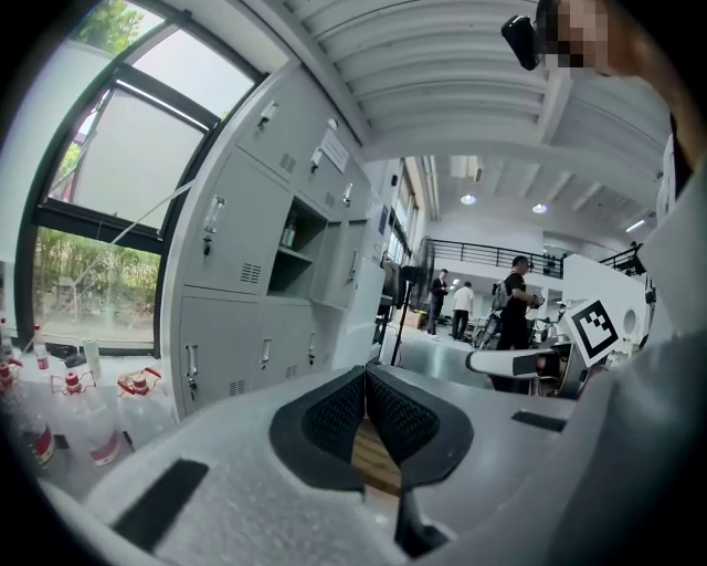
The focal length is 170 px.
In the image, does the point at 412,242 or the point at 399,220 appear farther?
the point at 412,242

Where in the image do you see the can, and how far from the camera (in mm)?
(288, 233), 742 mm

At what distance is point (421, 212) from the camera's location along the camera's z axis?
521.9cm

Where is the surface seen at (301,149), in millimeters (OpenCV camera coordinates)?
(-239, -567, 577)

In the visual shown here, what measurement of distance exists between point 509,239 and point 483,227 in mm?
1048

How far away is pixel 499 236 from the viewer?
15.352ft

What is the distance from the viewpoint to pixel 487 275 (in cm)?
497.7

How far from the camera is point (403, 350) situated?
2.474m

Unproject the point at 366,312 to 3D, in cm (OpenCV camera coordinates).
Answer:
(7.0, 22.8, 129.4)

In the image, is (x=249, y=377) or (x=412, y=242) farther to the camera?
(x=412, y=242)

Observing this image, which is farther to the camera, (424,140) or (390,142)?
(390,142)

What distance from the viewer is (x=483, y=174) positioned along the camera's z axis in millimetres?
3625

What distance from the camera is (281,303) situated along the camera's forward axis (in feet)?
2.157

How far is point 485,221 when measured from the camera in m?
4.865

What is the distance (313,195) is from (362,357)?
4.115 feet

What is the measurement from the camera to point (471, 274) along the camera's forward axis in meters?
5.093

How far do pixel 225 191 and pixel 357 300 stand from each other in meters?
0.938

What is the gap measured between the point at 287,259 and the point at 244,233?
48.2 centimetres
